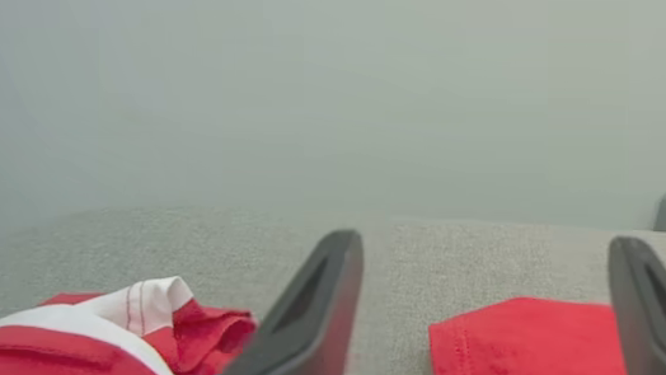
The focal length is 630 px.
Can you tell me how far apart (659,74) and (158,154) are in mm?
643

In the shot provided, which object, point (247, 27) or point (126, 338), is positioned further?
point (247, 27)

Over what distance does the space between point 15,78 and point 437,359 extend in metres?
0.750

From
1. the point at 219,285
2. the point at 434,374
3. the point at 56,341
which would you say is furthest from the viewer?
the point at 219,285

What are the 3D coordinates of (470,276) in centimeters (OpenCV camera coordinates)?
(8.3, 5.4, 36.7)

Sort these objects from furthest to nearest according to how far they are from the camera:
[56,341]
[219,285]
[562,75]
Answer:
[562,75] > [219,285] > [56,341]

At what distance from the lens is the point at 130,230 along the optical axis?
452mm

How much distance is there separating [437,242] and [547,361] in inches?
6.47

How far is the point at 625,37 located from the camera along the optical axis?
0.691 meters

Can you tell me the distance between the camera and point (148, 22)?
31.12 inches

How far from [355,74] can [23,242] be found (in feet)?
1.393

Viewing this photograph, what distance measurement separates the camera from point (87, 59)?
2.705 ft

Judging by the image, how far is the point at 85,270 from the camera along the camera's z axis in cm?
40.7

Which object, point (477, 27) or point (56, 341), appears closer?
point (56, 341)

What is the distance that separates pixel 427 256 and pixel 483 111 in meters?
0.417

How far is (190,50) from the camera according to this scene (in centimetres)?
79.7

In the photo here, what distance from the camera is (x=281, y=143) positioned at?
83.0 centimetres

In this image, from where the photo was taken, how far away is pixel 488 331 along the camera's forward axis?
10.83 inches

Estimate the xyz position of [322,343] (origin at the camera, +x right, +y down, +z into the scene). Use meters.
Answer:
(-0.001, 0.021, 0.084)

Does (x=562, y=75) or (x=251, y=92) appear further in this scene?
(x=251, y=92)

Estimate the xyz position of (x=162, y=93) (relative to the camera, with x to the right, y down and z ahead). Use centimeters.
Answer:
(-20.4, -11.5, 82.6)

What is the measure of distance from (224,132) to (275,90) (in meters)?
0.090

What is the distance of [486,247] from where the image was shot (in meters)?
0.404
